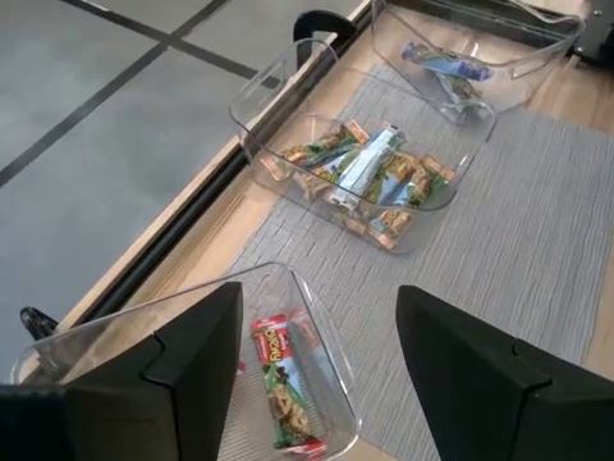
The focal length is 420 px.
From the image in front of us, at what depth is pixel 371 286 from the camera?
449 millimetres

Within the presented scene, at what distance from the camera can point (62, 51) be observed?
2.116 meters

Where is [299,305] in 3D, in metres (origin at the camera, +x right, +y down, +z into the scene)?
(-0.008, 0.078, 0.433)

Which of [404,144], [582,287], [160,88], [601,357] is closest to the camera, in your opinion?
[601,357]

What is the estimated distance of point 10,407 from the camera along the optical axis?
33mm

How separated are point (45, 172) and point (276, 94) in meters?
1.521

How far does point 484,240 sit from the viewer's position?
0.482m

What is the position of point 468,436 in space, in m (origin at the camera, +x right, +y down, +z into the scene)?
(0.029, 0.036, 0.074)

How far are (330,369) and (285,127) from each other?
1.096 ft

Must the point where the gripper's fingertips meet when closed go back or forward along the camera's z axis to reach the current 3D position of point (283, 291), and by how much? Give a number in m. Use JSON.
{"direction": "forward", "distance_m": 0.332}

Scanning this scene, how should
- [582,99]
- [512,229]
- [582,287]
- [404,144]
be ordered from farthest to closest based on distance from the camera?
[582,99], [404,144], [512,229], [582,287]

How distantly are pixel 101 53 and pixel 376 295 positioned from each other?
7.401ft

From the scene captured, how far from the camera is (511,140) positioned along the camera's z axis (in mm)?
572

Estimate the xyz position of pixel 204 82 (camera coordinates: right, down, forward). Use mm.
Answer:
(-500, -715, 1988)

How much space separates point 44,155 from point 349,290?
5.862ft

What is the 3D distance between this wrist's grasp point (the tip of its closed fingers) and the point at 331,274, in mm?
349

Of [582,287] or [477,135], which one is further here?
[477,135]

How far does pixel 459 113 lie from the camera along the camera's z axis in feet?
1.941

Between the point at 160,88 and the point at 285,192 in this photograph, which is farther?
the point at 160,88

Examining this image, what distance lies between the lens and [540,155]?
1.832 ft

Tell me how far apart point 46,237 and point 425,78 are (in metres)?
1.468

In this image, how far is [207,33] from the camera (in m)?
2.209

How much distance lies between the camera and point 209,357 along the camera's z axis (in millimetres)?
75

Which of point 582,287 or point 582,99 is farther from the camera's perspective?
point 582,99

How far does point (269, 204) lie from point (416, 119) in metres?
0.247

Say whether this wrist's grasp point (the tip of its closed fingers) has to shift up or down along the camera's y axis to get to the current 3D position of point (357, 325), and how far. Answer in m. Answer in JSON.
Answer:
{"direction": "down", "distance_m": 0.077}

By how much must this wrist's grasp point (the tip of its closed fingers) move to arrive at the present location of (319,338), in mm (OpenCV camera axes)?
(6, 88, 306)
